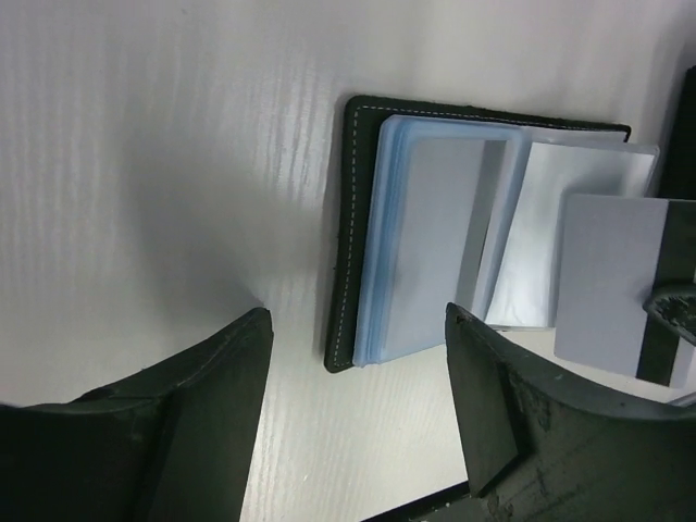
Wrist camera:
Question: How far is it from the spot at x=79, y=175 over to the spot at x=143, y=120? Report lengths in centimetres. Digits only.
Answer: 2.1

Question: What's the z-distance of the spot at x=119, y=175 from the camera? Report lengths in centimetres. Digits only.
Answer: 11.2

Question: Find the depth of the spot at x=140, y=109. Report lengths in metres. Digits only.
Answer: 0.109

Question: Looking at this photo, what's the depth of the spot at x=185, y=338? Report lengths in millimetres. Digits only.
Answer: 139

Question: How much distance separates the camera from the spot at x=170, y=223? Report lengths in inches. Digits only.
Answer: 4.8

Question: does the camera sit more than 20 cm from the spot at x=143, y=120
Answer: no

